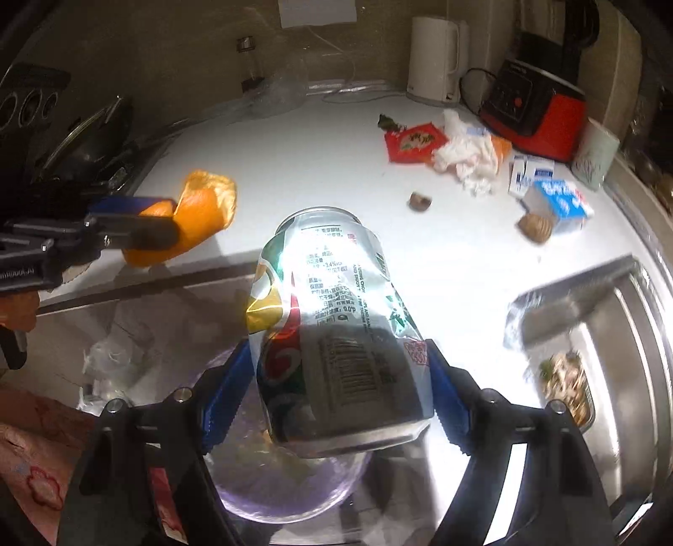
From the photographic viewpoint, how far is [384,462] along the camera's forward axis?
0.143 m

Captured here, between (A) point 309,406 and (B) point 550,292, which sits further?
(B) point 550,292

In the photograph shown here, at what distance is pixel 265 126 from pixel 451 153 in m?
0.386

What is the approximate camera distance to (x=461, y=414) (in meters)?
0.068

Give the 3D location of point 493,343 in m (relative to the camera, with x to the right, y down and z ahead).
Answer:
(0.131, 0.056, 0.183)

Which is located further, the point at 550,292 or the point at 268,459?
the point at 550,292

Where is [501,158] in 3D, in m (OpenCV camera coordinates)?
(0.236, -0.167, 0.286)

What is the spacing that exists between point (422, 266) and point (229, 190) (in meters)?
0.178

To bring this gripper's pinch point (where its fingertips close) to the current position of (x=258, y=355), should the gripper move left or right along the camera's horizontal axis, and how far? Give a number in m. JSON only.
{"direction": "left", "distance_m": 0.031}

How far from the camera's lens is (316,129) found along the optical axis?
0.432 m

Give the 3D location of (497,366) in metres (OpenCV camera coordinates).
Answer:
(0.131, 0.073, 0.171)

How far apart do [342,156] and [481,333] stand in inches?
12.02

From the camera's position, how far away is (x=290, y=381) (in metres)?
0.081

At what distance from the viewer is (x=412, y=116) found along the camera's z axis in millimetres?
459

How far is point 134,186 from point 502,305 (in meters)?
0.644

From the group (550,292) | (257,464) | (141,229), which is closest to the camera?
(141,229)

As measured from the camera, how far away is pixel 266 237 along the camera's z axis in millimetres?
270

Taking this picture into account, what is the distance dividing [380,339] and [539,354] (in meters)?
0.191

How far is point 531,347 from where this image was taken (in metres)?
0.175

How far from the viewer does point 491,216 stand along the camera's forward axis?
0.269 m

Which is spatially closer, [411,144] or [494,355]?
[494,355]

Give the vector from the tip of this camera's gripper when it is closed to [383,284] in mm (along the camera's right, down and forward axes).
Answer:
(18, -33, -26)

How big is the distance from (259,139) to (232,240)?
0.273 m

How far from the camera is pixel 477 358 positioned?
0.178 meters

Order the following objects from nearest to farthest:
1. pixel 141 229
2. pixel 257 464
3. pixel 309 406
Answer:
1. pixel 309 406
2. pixel 141 229
3. pixel 257 464

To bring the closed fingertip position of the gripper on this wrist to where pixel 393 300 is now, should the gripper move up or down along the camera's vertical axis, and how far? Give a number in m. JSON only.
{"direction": "up", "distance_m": 0.027}

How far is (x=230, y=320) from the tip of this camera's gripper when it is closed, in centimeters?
13.0
